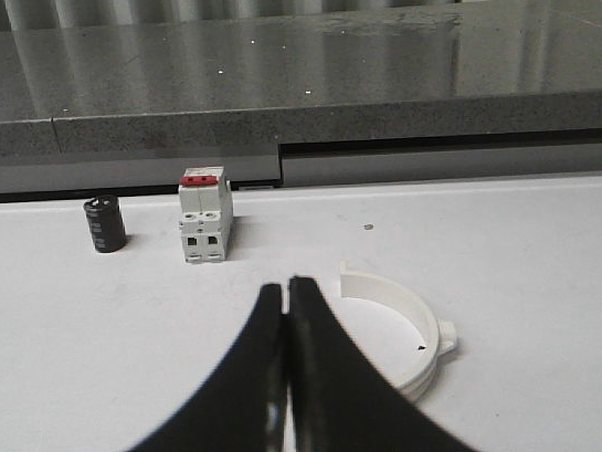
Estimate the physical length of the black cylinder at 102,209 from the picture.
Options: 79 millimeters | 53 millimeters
53 millimeters

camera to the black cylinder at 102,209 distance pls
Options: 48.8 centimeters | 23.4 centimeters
48.8 centimeters

